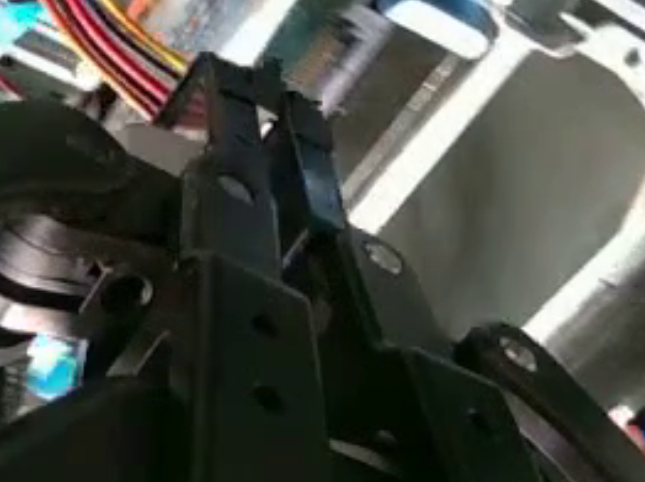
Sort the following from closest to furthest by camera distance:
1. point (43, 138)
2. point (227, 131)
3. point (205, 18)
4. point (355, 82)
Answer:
1. point (43, 138)
2. point (227, 131)
3. point (355, 82)
4. point (205, 18)

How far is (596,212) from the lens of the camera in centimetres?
21.5

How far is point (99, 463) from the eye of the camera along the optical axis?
0.252ft

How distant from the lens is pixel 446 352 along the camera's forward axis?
0.118 meters

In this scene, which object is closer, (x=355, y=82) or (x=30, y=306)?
(x=30, y=306)

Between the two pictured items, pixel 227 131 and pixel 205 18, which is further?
pixel 205 18

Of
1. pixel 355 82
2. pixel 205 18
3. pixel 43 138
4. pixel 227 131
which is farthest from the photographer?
pixel 205 18

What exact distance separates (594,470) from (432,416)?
0.087 feet

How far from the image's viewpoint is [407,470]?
0.095m

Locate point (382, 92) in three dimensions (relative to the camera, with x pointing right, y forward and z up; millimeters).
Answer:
(11, 179, 27)

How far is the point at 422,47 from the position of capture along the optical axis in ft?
0.574

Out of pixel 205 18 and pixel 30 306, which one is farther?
pixel 205 18

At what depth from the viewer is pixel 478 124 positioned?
28.3cm

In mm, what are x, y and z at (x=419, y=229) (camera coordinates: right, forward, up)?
(28, 292, 4)

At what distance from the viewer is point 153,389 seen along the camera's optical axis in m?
0.087

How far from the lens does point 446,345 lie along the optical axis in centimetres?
11.9

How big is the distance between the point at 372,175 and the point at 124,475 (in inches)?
4.71

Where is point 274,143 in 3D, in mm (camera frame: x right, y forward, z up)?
(-7, 145, 14)

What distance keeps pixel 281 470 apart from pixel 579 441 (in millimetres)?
48

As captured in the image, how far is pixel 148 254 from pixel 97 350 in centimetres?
1.2

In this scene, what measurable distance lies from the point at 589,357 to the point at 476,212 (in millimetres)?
77

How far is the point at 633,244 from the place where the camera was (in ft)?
0.634
